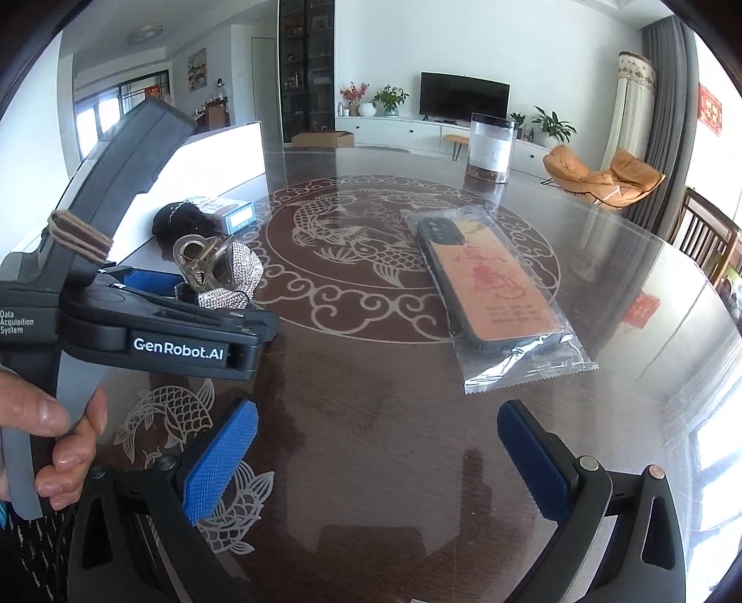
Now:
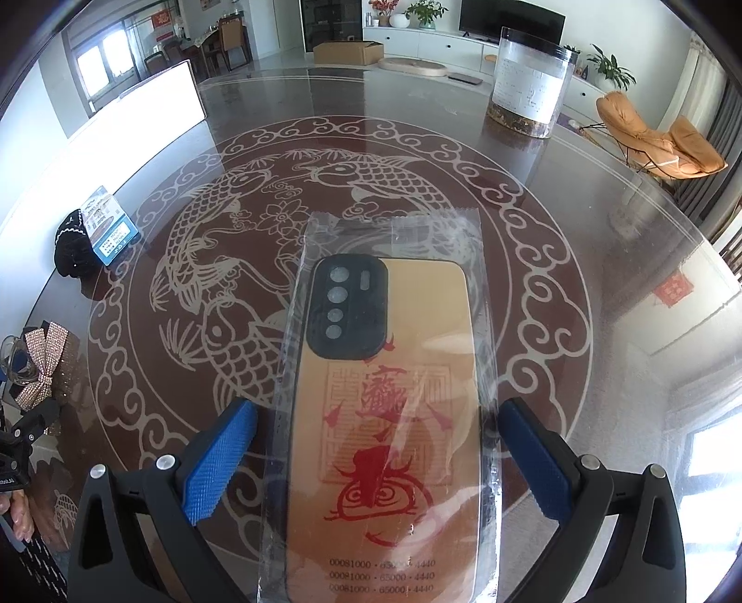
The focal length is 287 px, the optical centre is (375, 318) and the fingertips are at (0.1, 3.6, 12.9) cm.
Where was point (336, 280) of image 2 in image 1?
[432, 225]
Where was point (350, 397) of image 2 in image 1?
[461, 254]
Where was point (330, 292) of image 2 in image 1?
[432, 228]
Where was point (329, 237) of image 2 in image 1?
[414, 218]
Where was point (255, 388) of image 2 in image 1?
[401, 265]
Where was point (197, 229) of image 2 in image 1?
[318, 217]
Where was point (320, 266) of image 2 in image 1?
[422, 221]
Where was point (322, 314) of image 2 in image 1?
[432, 233]
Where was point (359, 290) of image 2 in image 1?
[444, 228]
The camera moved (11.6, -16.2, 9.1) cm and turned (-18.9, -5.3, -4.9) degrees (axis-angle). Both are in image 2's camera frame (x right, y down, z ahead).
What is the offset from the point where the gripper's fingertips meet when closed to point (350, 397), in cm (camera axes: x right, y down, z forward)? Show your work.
In image 1: (461, 254)
Lens distortion: small
Without the rotation = (461, 254) rotated by (18.9, 5.3, 4.9) degrees = (517, 148)
Parallax in y = 148 - 397 = -249 px
Pixels from centre = 148 - 318 = -170 px
Depth = (focal length * move down - pixels from centre * move ahead) / parallax = (287 * (-16.2) - (-170) * 9.1) / (-249) = (-4649.4 - (-1547)) / (-249) = -3102.4 / (-249) = 12.5 cm
Right of the camera = (x - centre x) * depth / focal length = (350 - 375) * 12.5 / 287 = -1.1 cm
Down from the camera = (y - centre y) * depth / focal length = (397 - 318) * 12.5 / 287 = 3.4 cm
From the fingertips = (right, down, depth) - fingertips = (-1.1, 3.4, 12.5) - (0.1, 3.6, 12.9) = (-1.2, -0.2, -0.4) cm
If I closed now, would that point be between the fingertips? yes
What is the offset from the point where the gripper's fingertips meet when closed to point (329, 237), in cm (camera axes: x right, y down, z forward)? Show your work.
In image 1: (414, 218)
Lens distortion: too large to triangulate
Depth by eye ~ 16.9 cm
Right of the camera ~ -2.8 cm
Down from the camera ~ -5.0 cm
From the fingertips = (right, down, depth) - fingertips = (-2.8, -5.0, 16.9) - (0.1, 3.6, 12.9) = (-2.9, -8.6, 4.0) cm
If I closed now, would that point be between the fingertips? no
